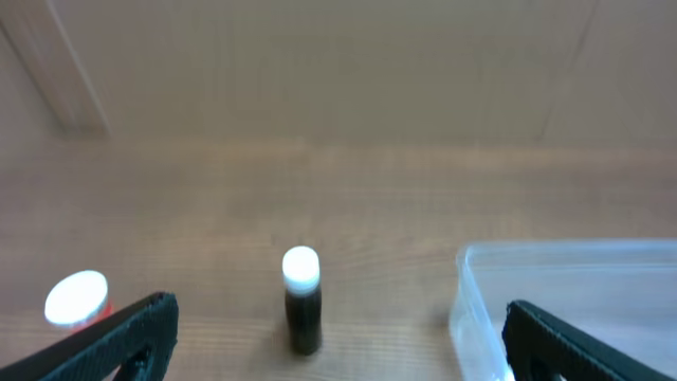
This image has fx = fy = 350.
- Suppose the image is cut in two down the middle and only the right piece is saved. Is the part of the container near <600, 282> in the saved piece?
[A] yes
[B] no
- [A] yes
- If you had to point to where the container near <600, 282> is, would you point left or right of centre?
[A] right
[B] left
- [A] right
